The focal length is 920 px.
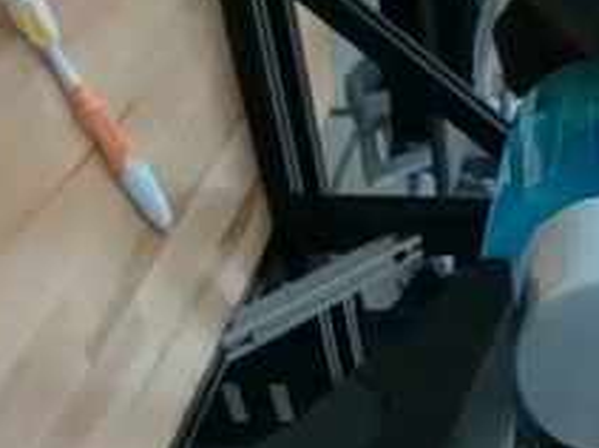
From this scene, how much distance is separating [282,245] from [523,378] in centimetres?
58.4

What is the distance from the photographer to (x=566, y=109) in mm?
141

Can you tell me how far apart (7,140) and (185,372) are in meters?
0.211

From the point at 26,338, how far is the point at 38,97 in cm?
10.0

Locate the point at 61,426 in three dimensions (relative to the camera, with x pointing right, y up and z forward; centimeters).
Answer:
(-9.9, -8.7, 44.7)

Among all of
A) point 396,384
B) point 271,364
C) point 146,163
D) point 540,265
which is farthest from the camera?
point 271,364

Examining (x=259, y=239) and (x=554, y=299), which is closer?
(x=554, y=299)

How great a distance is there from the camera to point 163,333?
1.756ft

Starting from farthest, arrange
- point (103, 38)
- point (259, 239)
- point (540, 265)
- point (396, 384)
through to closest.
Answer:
point (259, 239) > point (103, 38) > point (540, 265) > point (396, 384)

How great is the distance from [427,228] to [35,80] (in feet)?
1.036

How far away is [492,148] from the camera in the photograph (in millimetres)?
598

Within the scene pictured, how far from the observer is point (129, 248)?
493mm

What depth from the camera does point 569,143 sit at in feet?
0.430

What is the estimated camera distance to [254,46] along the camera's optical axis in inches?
23.53

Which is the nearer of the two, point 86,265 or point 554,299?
point 554,299

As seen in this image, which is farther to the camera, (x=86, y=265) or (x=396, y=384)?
(x=86, y=265)

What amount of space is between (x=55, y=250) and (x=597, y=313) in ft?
1.201

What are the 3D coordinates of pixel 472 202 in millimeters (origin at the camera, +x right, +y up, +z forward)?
(121, 14, 637)

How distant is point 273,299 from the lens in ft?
2.070

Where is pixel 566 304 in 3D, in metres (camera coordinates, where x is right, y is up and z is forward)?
(0.028, -0.009, 0.095)

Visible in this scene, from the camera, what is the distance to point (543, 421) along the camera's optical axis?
0.099 metres

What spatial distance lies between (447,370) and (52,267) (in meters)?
0.375

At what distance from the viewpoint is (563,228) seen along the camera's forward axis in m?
0.106
